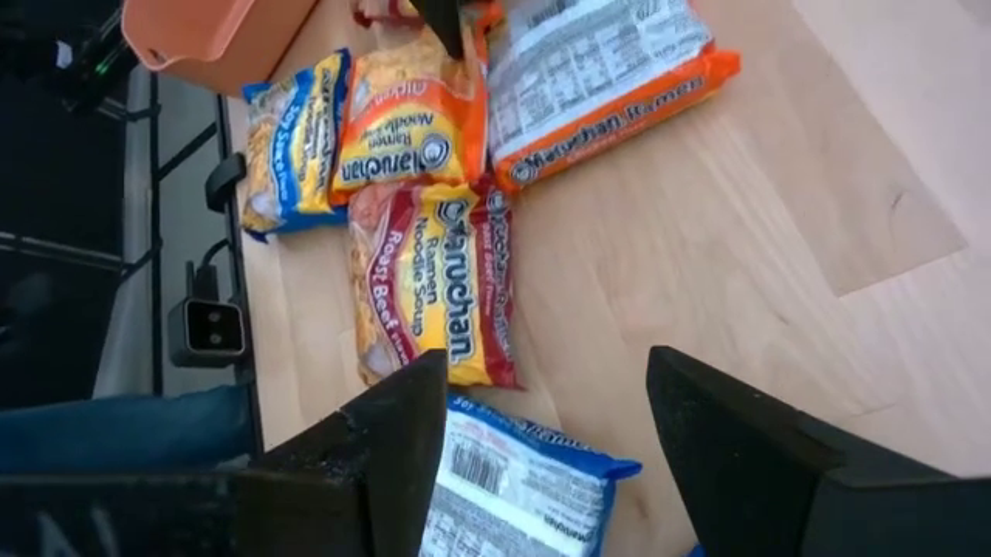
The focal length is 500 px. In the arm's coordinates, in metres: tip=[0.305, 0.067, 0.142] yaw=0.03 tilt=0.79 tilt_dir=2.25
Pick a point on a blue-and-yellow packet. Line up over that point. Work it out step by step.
Blue-and-yellow packet: at (298, 105)
Spot straight below the gripper: (686, 387)
Offset right in the picture ~ -0.256 m
Offset up in the picture ~ 0.213 m
Picture right, in the arm's axes = (cos(yaw), sin(yaw)) = (cos(0.03), sin(0.03)) = (1.000, 0.030)
Picture up, in the arm's axes = (-sin(yaw), cos(yaw)) = (-0.030, 1.000)
Move = offset right * picture right + offset up * picture up = -0.256 * (1.000, 0.030) + 0.213 * (-0.030, 1.000) = (-0.262, 0.205) m
Target = tip + move = (0.305, 0.067) + (-0.262, 0.205) = (0.043, 0.272) m
Length of the move = sqrt((-0.262)**2 + 0.205**2) = 0.333 m
Already lined up (within 0.02 m)? 0.333 >= 0.02, so no
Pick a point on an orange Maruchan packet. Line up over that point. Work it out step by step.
Orange Maruchan packet: at (604, 64)
Spot straight below the gripper: (686, 387)
Offset right in the picture ~ -0.019 m
Offset up in the picture ~ 0.161 m
Picture right, in the arm's axes = (cos(yaw), sin(yaw)) = (cos(0.03), sin(0.03)) = (1.000, 0.030)
Picture up, in the arm's axes = (-sin(yaw), cos(yaw)) = (-0.030, 1.000)
Move = offset right * picture right + offset up * picture up = -0.019 * (1.000, 0.030) + 0.161 * (-0.030, 1.000) = (-0.024, 0.160) m
Target = tip + move = (0.305, 0.067) + (-0.024, 0.160) = (0.281, 0.227) m
Length of the move = sqrt((-0.024)**2 + 0.160**2) = 0.162 m
Already lined up (within 0.02 m)? 0.162 >= 0.02, so no
